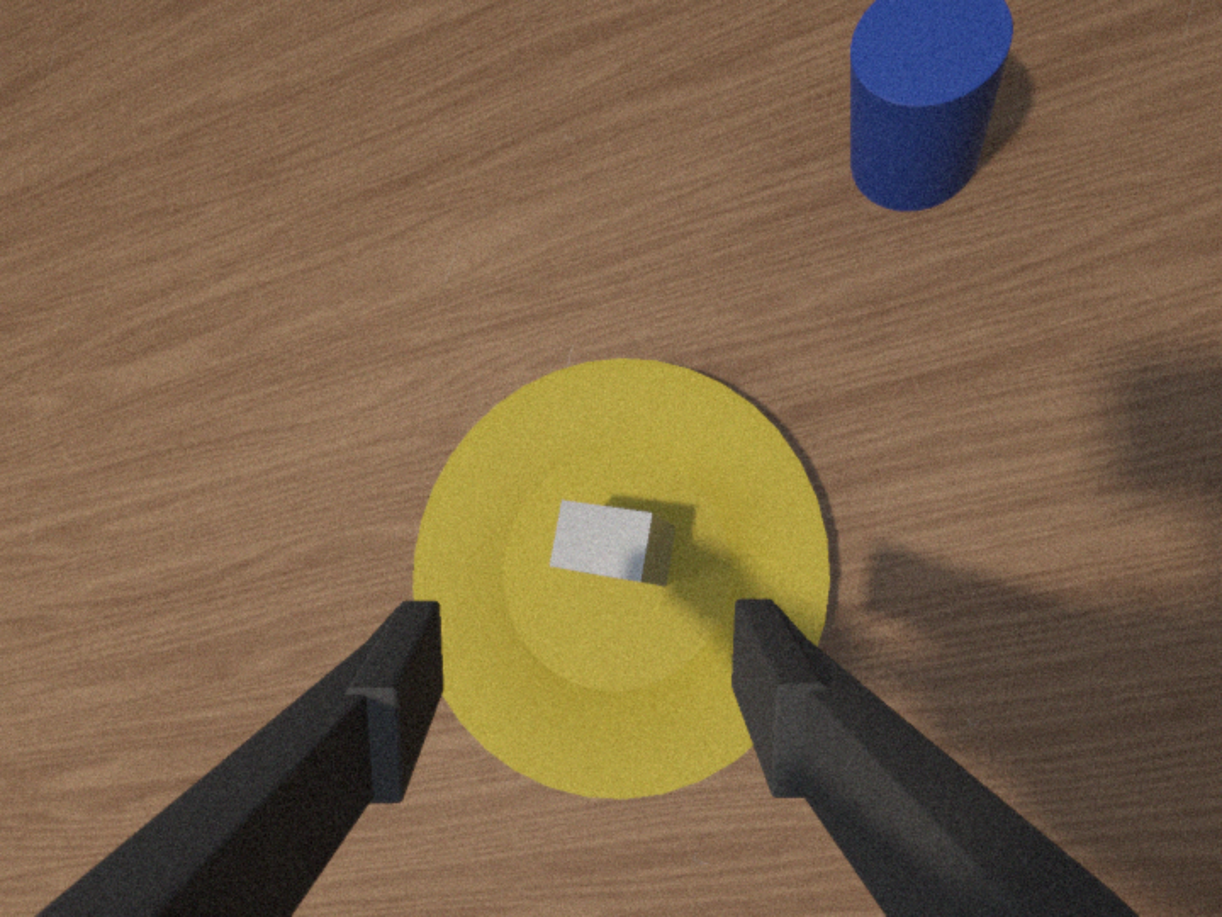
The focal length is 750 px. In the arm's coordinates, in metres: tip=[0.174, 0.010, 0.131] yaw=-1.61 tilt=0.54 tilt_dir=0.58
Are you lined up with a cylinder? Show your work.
Cylinder: pixel (924, 95)
Going straight down, the gripper lands at: (695, 637)
Offset right in the picture ≈ 0.090 m
Offset up in the picture ≈ 0.167 m
Picture right, in the arm's axes = (cos(yaw), sin(yaw)) = (cos(-1.61), sin(-1.61)) = (-0.039, -0.999)
Picture up, in the arm's axes = (-sin(yaw), cos(yaw)) = (0.999, -0.039)
Move = offset right × picture right + offset up × picture up = 0.090 × (-0.039, -0.999) + 0.167 × (0.999, -0.039) = (0.163, -0.096) m
Target = tip + move = (0.174, 0.010) + (0.163, -0.096) = (0.337, -0.086) m
Length of the move = √(0.163² + (-0.096)²) = 0.189 m
Lined up (within 0.02 m)? 0.189 ≥ 0.02, so no
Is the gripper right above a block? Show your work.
Block: pixel (613, 542)
Going straight down, the gripper lands at: (695, 637)
Offset right in the picture ≈ -0.020 m
Offset up in the picture ≈ 0.032 m
Picture right, in the arm's axes = (cos(yaw), sin(yaw)) = (cos(-1.61), sin(-1.61)) = (-0.039, -0.999)
Picture up, in the arm's axes = (-sin(yaw), cos(yaw)) = (0.999, -0.039)
Move = offset right × picture right + offset up × picture up = -0.020 × (-0.039, -0.999) + 0.032 × (0.999, -0.039) = (0.033, 0.019) m
Target = tip + move = (0.174, 0.010) + (0.033, 0.019) = (0.207, 0.029) m
Length of the move = √(0.033² + 0.019²) = 0.038 m
Lined up (within 0.02 m)? 0.038 ≥ 0.02, so no
